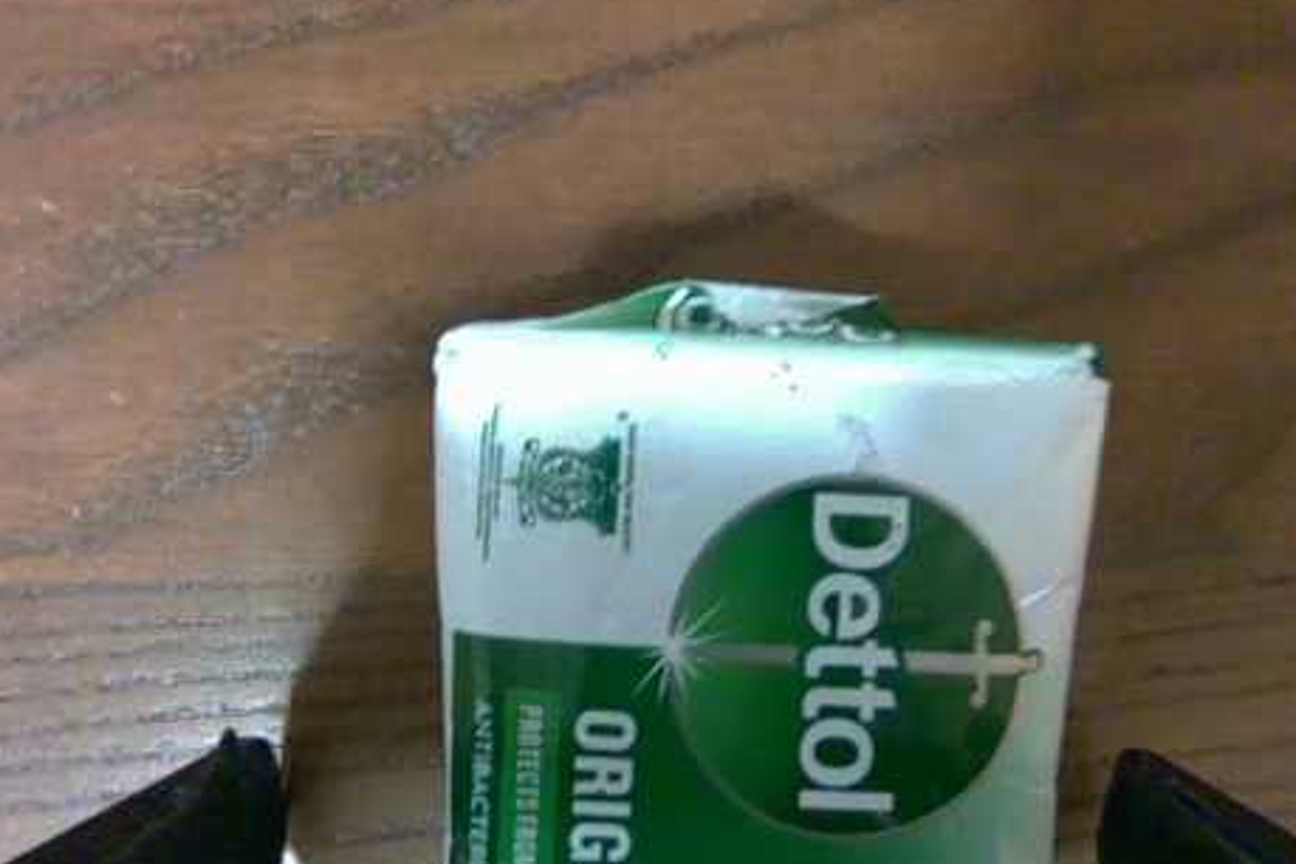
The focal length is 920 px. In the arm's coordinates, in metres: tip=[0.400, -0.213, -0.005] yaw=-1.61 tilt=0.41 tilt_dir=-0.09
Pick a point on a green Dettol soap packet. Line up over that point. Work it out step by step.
Green Dettol soap packet: pixel (769, 631)
Going straight down, the gripper lands at: (687, 820)
Offset right in the picture ≈ 0.005 m
Offset up in the picture ≈ 0.024 m
Picture right, in the arm's axes = (cos(yaw), sin(yaw)) = (cos(-1.61), sin(-1.61)) = (-0.039, -0.999)
Picture up, in the arm's axes = (-sin(yaw), cos(yaw)) = (0.999, -0.039)
Move = offset right × picture right + offset up × picture up = 0.005 × (-0.039, -0.999) + 0.024 × (0.999, -0.039) = (0.024, -0.006) m
Goal = tip + move = (0.400, -0.213) + (0.024, -0.006) = (0.424, -0.219) m
Distance to move = √(0.024² + (-0.006)²) = 0.025 m
Lined up before the move (within 0.02 m)? 0.025 ≥ 0.02, so no
